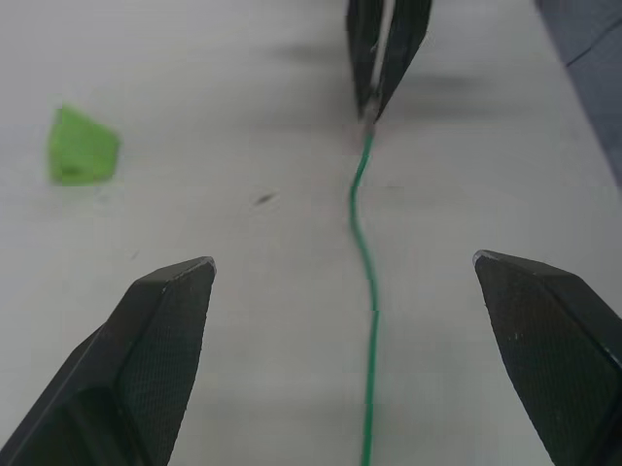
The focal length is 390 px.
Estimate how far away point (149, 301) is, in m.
0.069
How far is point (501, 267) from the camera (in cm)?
8.8
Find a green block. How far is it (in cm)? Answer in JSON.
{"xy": [83, 148], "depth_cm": 18.4}
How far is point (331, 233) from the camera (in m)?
0.169
